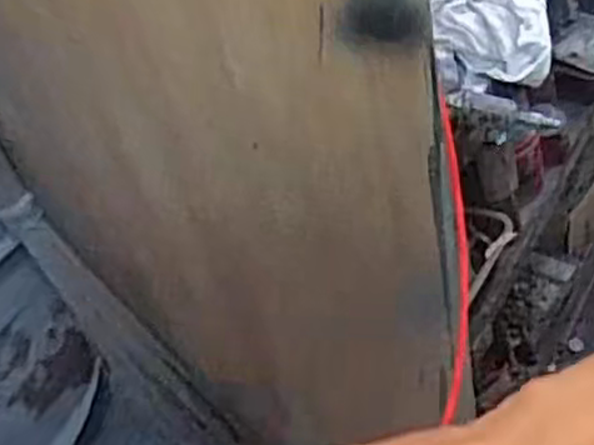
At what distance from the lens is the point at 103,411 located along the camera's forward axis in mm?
1376

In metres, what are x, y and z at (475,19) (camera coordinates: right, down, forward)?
(0.204, -0.236, 0.987)

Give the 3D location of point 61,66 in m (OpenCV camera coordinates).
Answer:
(-0.242, -0.175, 1.063)

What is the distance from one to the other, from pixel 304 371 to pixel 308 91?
0.430 meters

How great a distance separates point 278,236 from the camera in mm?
1064

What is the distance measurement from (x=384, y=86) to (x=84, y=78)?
0.398 metres

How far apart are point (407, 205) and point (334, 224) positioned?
0.397 ft

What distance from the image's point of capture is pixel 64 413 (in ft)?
4.872

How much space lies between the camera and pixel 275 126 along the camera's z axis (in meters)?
0.941

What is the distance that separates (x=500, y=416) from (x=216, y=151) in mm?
708

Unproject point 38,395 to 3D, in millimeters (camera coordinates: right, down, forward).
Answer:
(-344, 241, 1467)

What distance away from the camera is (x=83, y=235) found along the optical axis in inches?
50.61

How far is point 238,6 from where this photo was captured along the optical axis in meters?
0.817

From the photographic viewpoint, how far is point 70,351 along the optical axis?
4.701 feet

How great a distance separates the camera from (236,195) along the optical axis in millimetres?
1047

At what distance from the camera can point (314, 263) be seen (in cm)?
106.0

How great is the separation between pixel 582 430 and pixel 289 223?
2.407 feet

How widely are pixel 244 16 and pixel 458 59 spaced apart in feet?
0.910
